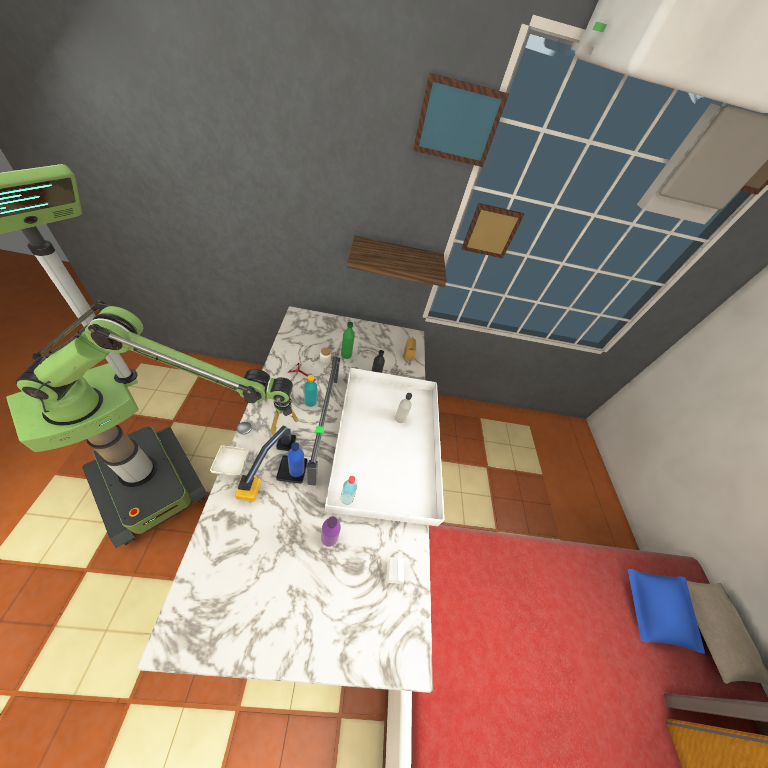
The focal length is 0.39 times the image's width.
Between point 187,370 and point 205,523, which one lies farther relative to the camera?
point 205,523

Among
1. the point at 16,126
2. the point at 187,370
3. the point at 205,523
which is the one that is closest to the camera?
the point at 187,370

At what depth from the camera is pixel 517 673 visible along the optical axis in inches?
60.81

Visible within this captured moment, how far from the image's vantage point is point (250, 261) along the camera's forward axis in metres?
2.176

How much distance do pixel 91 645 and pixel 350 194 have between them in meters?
2.706

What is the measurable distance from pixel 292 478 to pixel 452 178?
173.7 cm

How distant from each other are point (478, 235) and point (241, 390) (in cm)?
159.7

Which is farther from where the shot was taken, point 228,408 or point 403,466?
point 228,408

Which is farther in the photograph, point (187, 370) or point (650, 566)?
point (650, 566)

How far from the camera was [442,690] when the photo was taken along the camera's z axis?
1458mm

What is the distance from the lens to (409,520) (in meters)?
1.430

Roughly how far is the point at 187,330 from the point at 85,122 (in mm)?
1375

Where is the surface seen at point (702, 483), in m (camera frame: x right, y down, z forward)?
(2.090, 0.653, 2.126)

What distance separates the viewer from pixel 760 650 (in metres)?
1.722

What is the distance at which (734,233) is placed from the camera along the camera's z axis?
72.69 inches

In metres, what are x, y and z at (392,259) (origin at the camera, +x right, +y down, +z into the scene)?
(0.050, -0.727, 1.892)

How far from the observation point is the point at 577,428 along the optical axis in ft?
10.354

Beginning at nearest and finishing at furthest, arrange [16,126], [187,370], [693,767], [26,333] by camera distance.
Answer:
[187,370], [693,767], [16,126], [26,333]

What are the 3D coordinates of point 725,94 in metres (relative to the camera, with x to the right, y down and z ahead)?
(1.100, -0.932, 1.043)

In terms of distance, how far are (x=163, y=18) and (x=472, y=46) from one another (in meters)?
1.297

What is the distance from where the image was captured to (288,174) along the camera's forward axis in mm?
1765

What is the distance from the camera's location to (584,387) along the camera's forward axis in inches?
114.48

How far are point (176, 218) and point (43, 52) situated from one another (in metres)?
0.758
